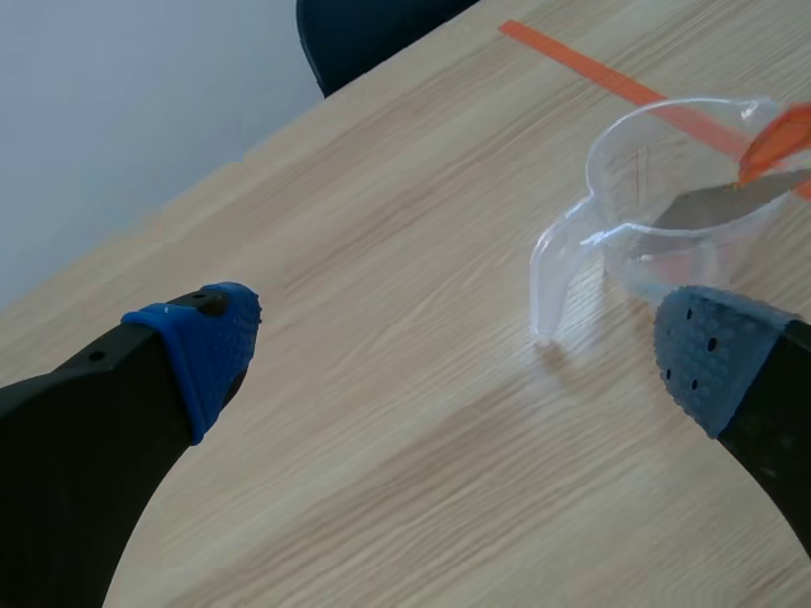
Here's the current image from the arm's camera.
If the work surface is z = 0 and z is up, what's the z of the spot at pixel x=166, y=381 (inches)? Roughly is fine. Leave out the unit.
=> 9
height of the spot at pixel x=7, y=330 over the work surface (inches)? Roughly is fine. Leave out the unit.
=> 0
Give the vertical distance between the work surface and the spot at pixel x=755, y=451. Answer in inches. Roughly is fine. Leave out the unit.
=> 7
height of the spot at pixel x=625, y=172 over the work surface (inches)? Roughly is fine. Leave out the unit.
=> 2
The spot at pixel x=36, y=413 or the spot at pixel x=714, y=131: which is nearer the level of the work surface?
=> spot at pixel x=714, y=131
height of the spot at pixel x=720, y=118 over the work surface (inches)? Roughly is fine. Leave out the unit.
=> 3
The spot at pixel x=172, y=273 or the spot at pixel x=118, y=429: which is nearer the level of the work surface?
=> spot at pixel x=172, y=273
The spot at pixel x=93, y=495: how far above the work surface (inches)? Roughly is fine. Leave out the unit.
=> 9
